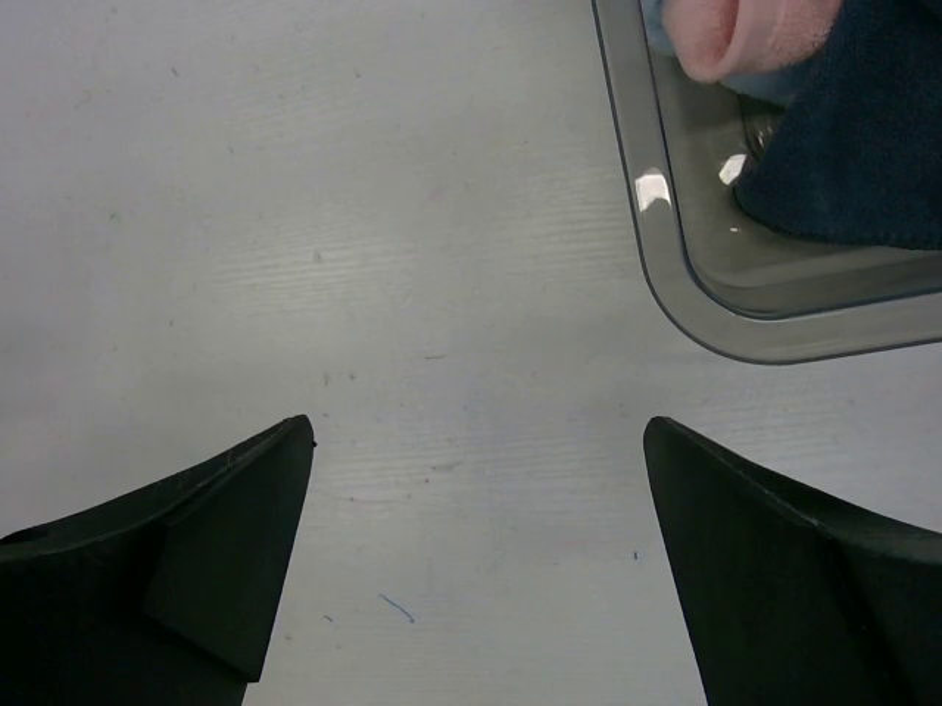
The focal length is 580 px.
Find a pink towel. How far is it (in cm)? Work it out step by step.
Pixel: (744, 33)
Edge pixels: (671, 41), (823, 41)
Span in pixels = 823 − 671 = 152 px
Physical span ≈ 5.1 cm
Depth = focal length × physical span / span in pixels = 580 × 5.1 / 152 = 19.5 cm
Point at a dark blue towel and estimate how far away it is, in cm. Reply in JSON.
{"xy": [869, 147], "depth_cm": 21.3}
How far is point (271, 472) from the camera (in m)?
0.121
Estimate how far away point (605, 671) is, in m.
0.301
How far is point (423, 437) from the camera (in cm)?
30.5
